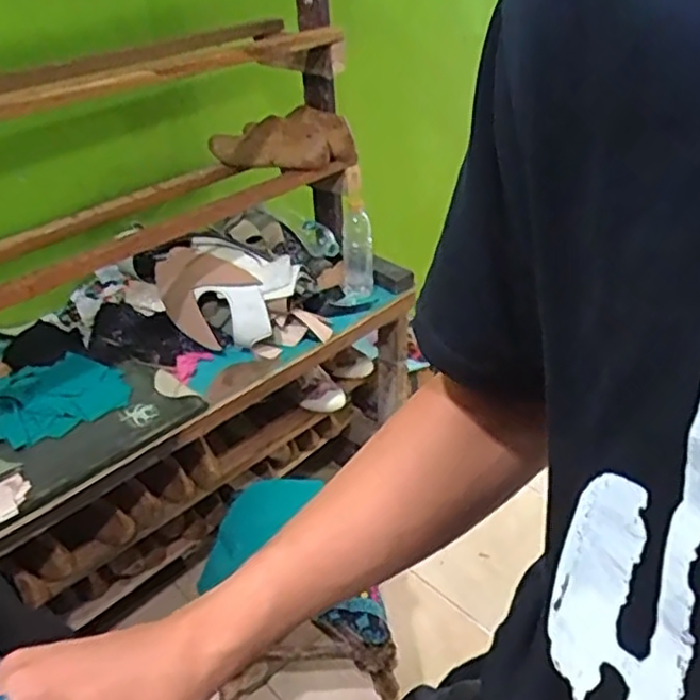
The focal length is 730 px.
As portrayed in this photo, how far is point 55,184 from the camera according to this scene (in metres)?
1.277

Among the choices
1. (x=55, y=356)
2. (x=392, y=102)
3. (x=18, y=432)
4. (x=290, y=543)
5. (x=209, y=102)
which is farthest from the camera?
(x=392, y=102)

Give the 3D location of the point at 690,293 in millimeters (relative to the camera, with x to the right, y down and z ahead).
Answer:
(106, -18, 227)

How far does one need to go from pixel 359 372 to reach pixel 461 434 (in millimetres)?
1105

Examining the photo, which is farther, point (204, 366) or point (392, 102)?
point (392, 102)

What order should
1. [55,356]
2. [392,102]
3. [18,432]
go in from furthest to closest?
[392,102] → [55,356] → [18,432]

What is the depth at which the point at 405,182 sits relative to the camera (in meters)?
1.903

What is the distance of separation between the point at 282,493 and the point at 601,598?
1.117m

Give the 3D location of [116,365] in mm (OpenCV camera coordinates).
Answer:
(-382, 25, 1189)

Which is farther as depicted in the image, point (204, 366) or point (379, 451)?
point (204, 366)

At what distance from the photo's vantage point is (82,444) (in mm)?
1065

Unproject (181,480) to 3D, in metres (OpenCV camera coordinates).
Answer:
(-0.292, 0.225, 1.257)

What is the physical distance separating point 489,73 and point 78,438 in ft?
3.036

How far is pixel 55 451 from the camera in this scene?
1055mm

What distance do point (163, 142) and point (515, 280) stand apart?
1.192 m

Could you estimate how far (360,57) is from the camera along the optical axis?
1.628 m

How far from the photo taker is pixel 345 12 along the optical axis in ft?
4.934

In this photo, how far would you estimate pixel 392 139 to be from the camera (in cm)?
181.9

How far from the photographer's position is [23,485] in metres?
0.995

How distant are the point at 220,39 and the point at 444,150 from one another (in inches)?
35.13

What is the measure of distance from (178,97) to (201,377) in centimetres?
55.4

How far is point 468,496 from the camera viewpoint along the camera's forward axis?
0.421 m

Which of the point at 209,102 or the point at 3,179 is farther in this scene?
the point at 209,102
